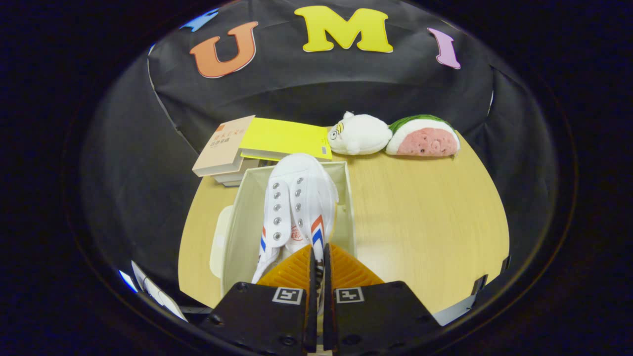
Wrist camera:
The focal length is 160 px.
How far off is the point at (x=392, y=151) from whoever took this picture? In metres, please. 0.300 m
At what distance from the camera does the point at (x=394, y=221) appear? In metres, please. 0.220 m
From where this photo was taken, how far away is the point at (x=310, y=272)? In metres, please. 0.091 m
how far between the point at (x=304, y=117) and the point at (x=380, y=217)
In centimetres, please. 50.2 cm
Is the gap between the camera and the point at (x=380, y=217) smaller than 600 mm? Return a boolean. true
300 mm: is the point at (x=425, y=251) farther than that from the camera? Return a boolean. false
